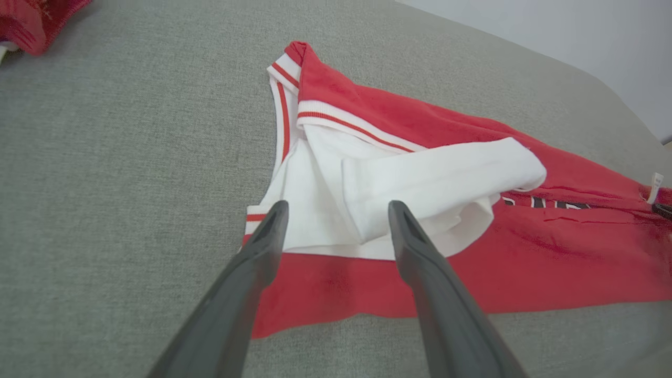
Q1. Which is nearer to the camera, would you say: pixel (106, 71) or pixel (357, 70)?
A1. Pixel (106, 71).

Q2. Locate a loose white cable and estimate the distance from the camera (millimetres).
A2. Not visible.

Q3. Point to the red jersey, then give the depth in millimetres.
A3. (525, 263), 176 mm

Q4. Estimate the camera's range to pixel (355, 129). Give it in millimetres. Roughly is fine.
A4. 157 mm.

